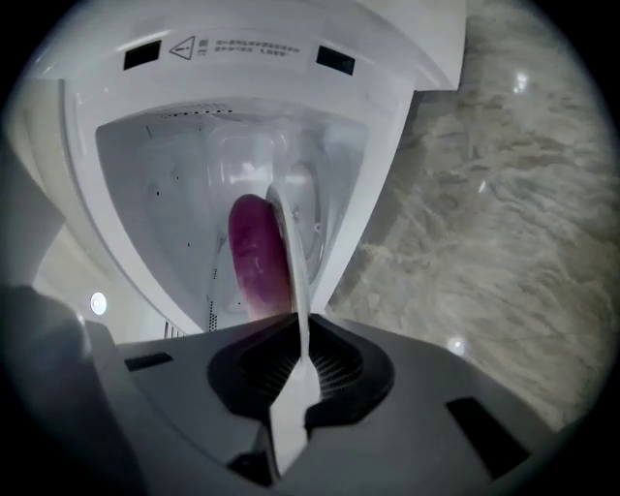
Give the depth of the eggplant @ (x=253, y=257) relative to the camera.
A: 2.9 inches
B: 4.6 inches
C: 7.1 inches
Answer: B: 4.6 inches
What depth does the camera see the surface at (x=345, y=189) at?
A: 6.4 inches
B: 2.9 inches
C: 4.3 inches
Answer: C: 4.3 inches
Camera distance of the surface at (x=395, y=128)?
A: 3.0 inches
B: 1.4 inches
Answer: A: 3.0 inches
Let me know the depth of the surface at (x=362, y=112).
A: 1.4 inches
B: 2.7 inches
Answer: B: 2.7 inches
Is the surface at (x=331, y=214) less than 8.6 inches away from where the picture was taken?
A: No
B: Yes
Answer: B: Yes
quick check: the surface at (x=352, y=297) or the surface at (x=289, y=305) closer to cam?
A: the surface at (x=289, y=305)
B: the surface at (x=352, y=297)
Answer: A: the surface at (x=289, y=305)
